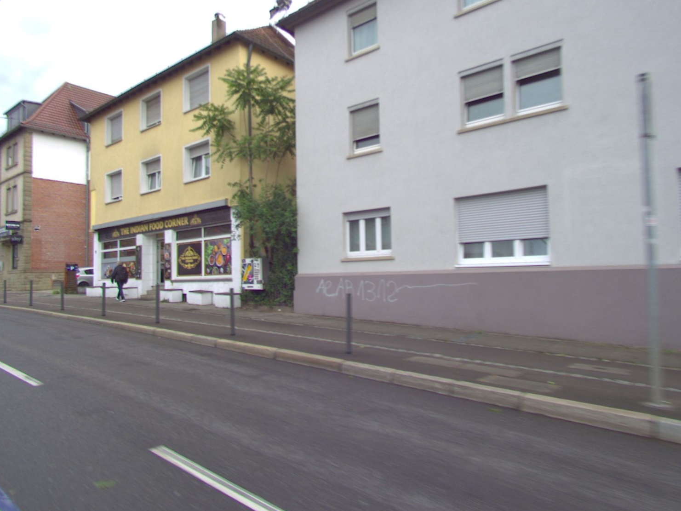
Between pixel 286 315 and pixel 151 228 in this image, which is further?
pixel 151 228

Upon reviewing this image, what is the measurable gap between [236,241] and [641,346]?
1240 centimetres

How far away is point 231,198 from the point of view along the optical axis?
1592cm

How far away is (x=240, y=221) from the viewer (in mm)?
13948

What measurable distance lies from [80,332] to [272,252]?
668 centimetres

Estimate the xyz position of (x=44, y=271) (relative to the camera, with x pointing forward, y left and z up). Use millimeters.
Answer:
(31351, 20174, -1047)

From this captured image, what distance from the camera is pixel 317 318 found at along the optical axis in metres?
13.3

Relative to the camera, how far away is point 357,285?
41.7 feet

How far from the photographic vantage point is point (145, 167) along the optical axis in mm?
20809

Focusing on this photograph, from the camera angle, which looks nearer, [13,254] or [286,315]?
[286,315]

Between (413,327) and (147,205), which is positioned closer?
(413,327)

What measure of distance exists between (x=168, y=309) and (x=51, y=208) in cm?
2162

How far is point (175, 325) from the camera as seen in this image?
1102 centimetres

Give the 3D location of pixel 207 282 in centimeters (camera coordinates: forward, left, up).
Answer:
(1728, 499, -98)

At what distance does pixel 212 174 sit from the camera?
56.2 feet

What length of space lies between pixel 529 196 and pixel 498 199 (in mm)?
708

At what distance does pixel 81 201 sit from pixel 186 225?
19.8 meters

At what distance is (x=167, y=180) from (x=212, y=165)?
320 centimetres

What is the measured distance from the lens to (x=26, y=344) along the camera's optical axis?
29.4ft

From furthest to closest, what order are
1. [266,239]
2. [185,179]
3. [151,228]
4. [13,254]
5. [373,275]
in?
1. [13,254]
2. [151,228]
3. [185,179]
4. [266,239]
5. [373,275]

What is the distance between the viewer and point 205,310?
16.0 m

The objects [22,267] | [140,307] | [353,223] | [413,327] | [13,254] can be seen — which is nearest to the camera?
[413,327]

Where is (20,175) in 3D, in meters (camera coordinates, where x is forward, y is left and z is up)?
(31.39, 21.81, 5.35)
